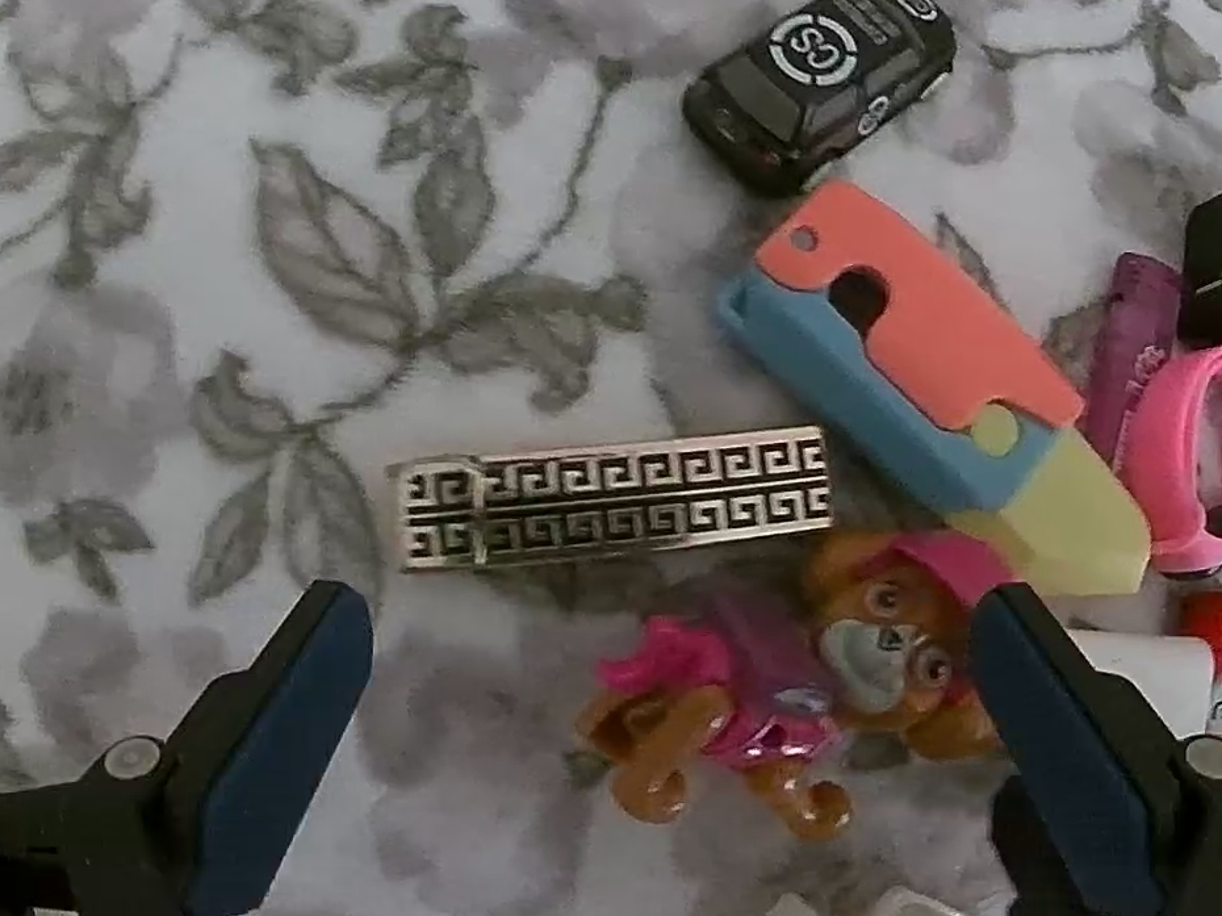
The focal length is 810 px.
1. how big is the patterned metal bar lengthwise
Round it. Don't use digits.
three inches
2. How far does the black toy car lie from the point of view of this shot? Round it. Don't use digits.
six inches
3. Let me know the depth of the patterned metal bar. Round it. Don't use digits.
six inches
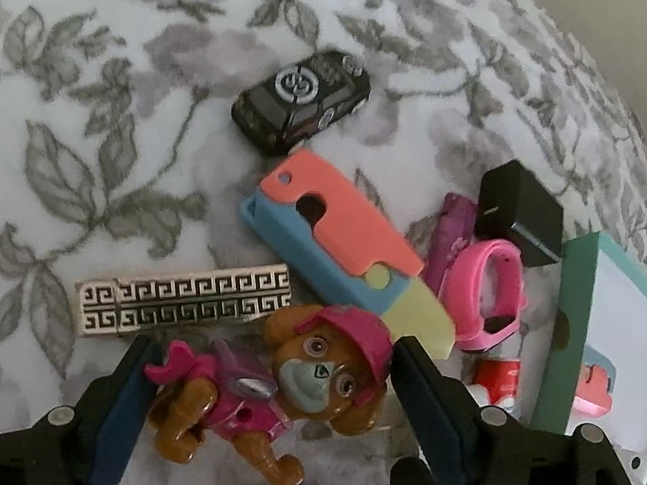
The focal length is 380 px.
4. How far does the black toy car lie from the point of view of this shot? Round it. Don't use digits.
six inches
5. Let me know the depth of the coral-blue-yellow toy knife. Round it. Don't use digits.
six inches
